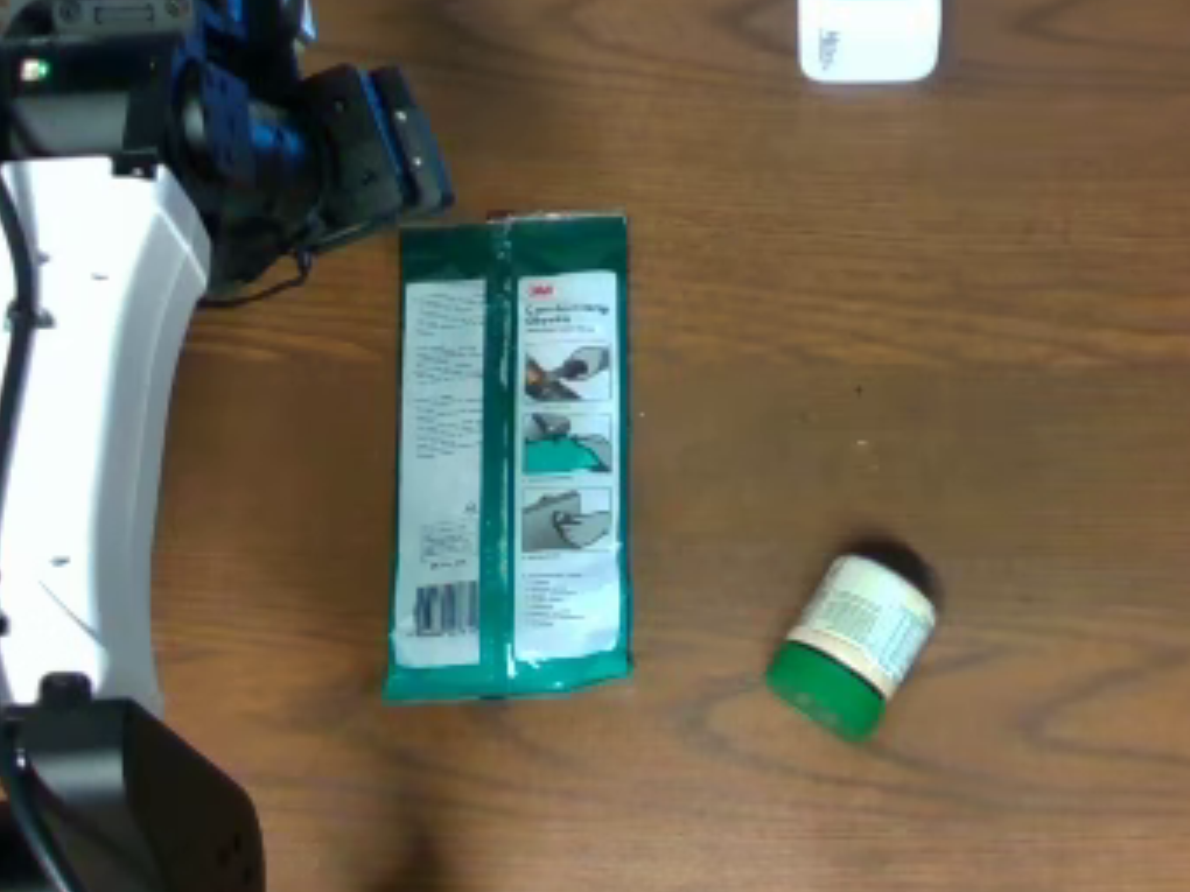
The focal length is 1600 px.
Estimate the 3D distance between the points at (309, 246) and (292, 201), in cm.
4.7
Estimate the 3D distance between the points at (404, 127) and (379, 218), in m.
0.043
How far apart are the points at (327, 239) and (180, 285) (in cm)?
18.5
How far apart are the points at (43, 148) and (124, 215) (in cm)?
3.9
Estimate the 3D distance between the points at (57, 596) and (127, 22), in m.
0.237
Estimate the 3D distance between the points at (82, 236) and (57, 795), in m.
0.174
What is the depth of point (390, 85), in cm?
71.0
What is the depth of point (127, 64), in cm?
51.5
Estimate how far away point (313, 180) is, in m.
0.665
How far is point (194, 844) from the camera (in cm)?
45.4
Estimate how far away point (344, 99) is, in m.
0.685
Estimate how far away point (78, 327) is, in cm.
47.3
